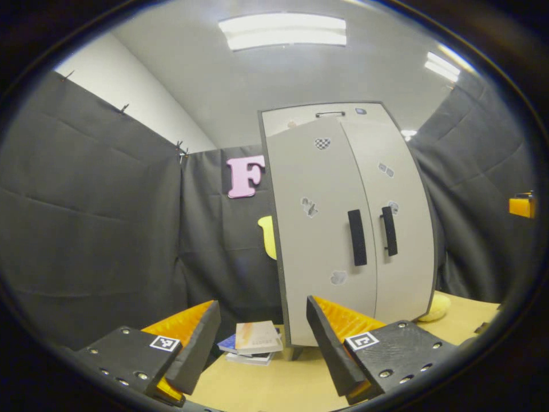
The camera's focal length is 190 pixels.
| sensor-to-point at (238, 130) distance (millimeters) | 2773 |
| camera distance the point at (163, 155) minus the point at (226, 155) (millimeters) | -233 |
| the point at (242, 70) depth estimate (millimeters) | 1523 |
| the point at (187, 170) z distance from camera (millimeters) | 1180 |
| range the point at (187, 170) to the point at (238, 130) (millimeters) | 1964 |
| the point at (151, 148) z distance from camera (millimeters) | 949 |
